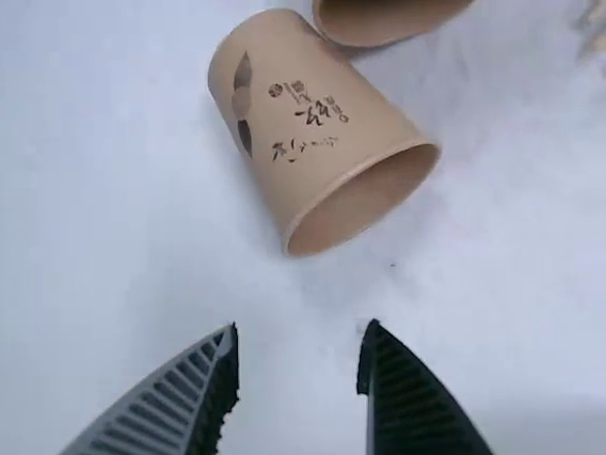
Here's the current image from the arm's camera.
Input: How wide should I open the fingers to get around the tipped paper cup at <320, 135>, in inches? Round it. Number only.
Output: 2
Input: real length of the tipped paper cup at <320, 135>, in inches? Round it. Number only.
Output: 4
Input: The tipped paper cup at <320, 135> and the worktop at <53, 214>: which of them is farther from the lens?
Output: worktop
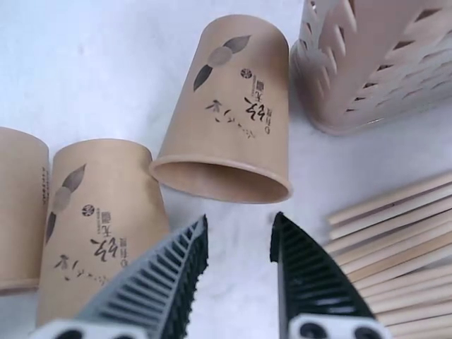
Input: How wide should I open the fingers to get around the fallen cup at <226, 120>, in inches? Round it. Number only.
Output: 2
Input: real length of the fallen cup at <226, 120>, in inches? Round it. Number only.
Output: 4
